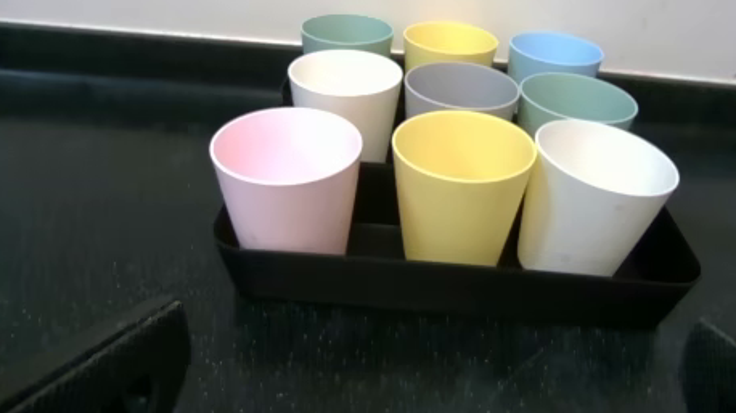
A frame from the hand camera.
**Question:** Along the approach direction, how far is the slightly tilted white cup at (596,195) past the fingertips?
[A] 48.4 cm
[B] 85.2 cm
[C] 15.7 cm
[D] 27.5 cm
**Answer:** C

**Question:** How far sideways must you move the gripper to be aligned with the slightly tilted white cup at (596,195)?
[A] right 8.1 cm
[B] left 8.1 cm
**Answer:** A

